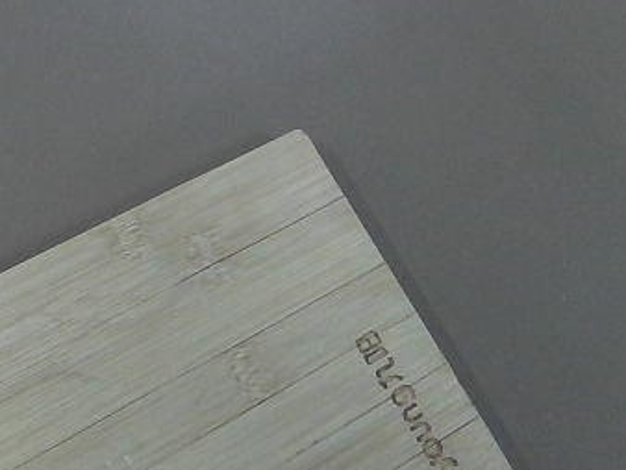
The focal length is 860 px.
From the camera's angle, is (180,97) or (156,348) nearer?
(156,348)

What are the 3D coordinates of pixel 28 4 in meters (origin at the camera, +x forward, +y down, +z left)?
(0.348, -0.097, 0.118)

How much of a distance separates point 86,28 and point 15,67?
3.4 centimetres

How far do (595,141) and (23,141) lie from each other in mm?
252

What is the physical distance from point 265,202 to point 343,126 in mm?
56

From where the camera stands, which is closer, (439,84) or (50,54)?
(50,54)

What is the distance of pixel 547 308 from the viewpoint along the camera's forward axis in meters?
0.375

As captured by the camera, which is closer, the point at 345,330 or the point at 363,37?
the point at 345,330

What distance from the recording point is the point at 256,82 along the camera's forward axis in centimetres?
36.7

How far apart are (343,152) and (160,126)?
0.078 meters

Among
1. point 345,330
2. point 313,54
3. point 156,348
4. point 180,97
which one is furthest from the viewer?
point 313,54

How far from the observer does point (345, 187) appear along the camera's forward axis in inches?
14.36

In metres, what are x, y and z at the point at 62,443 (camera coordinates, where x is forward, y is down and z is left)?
(0.294, 0.073, 0.087)

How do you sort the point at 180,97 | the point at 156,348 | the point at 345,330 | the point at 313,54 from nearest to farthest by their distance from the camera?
the point at 156,348 → the point at 345,330 → the point at 180,97 → the point at 313,54

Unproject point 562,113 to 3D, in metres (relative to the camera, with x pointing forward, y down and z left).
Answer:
(0.404, -0.055, -0.111)

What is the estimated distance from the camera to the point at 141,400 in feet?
1.001

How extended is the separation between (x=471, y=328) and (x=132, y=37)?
185 millimetres

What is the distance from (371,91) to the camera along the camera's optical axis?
1.250 feet

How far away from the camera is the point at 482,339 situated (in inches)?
14.29

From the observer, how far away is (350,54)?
1.258 ft

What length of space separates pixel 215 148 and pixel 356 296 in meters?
0.083

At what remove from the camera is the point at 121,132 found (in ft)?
1.129

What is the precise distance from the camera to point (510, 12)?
1.354 feet
